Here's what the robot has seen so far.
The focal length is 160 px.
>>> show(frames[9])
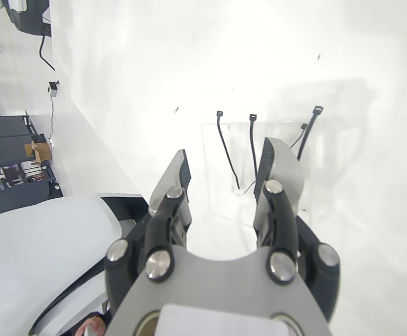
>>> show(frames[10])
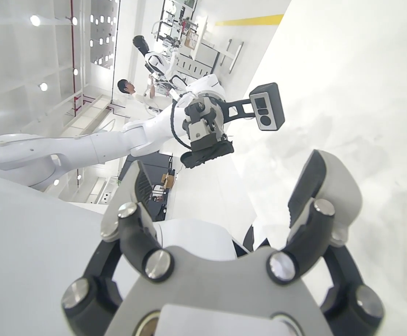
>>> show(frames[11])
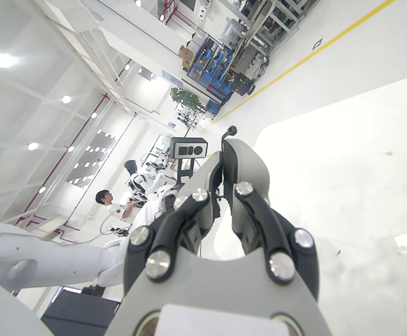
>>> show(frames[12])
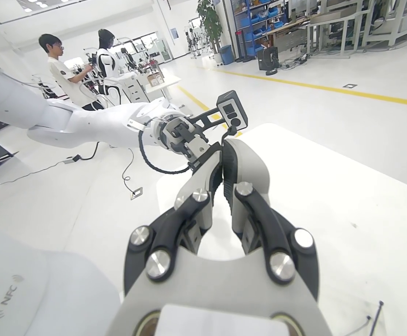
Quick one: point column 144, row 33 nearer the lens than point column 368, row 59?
No
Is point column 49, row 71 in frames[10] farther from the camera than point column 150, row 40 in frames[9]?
Yes
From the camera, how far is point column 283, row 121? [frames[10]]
Approximately 23.2 cm
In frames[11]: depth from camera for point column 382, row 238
Approximately 24.2 cm
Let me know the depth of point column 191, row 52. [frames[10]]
Approximately 251.6 cm
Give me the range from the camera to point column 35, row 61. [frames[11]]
Approximately 413.7 cm
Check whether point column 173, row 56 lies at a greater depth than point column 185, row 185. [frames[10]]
No
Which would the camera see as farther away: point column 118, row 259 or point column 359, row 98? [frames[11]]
Point column 118, row 259
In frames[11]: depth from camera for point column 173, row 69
Approximately 430.2 cm
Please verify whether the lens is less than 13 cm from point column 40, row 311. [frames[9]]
No
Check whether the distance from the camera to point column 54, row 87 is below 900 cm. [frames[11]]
Yes
